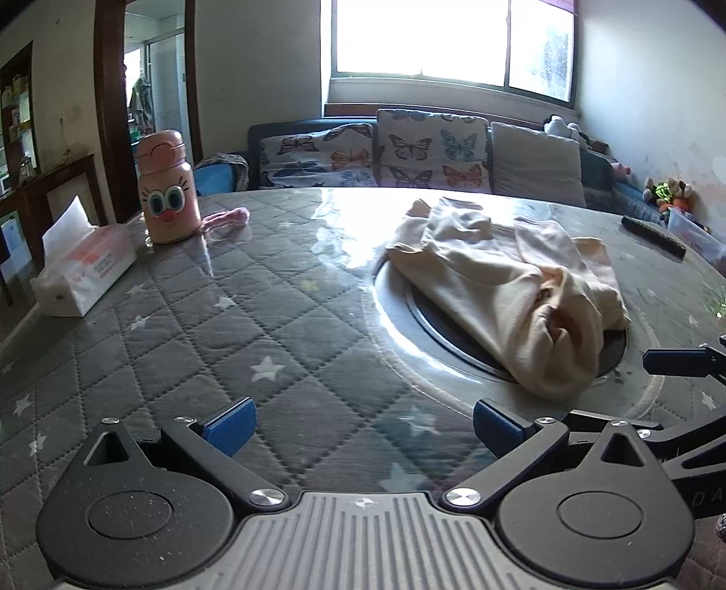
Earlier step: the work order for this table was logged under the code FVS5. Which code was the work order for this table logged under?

FVS5

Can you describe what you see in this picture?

My gripper is in front of a table with a grey star-patterned cover, holding a crumpled beige cloth, a pink bottle with a cartoon face and a pack of tissues, with a sofa and a bright window behind.

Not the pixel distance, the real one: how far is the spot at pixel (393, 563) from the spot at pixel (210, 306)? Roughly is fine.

About 283 mm.

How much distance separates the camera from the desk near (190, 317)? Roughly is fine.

About 268 mm.

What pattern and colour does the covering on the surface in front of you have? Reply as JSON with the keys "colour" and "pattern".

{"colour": "grey", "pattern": "quilted diamonds with stars"}

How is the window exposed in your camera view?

Overexposed, nearly white

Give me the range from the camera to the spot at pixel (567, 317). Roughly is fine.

About 216 mm.

